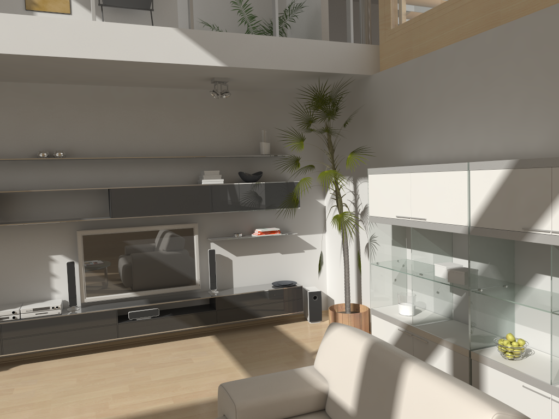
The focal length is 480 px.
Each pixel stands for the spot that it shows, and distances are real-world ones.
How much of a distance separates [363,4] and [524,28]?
2.19 metres

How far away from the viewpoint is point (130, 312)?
487 cm

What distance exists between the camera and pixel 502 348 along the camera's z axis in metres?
3.05

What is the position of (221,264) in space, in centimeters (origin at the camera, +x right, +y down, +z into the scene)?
(-66, 63, 549)

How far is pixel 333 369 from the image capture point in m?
2.58

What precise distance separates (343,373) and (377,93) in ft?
10.2

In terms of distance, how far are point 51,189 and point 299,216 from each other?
273 cm

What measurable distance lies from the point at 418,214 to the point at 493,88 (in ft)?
3.40

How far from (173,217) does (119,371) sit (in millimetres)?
1669

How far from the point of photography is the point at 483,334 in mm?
3268

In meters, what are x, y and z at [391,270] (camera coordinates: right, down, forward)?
(1.02, 0.56, 4.42)

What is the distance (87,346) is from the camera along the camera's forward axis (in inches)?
196

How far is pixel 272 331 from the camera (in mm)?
5369

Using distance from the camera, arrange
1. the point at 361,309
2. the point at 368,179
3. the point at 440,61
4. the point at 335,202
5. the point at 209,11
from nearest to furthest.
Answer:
the point at 440,61 < the point at 368,179 < the point at 361,309 < the point at 335,202 < the point at 209,11

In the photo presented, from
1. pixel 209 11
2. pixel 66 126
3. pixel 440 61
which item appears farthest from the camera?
pixel 209 11

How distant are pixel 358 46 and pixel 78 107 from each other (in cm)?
286

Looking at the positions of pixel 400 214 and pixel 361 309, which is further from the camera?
pixel 361 309

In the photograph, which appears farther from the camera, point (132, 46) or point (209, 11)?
point (209, 11)

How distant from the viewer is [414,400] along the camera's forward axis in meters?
2.00

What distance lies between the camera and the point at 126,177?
507 cm

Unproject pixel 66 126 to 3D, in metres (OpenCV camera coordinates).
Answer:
(-2.13, -0.83, 4.83)

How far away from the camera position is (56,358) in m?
4.77
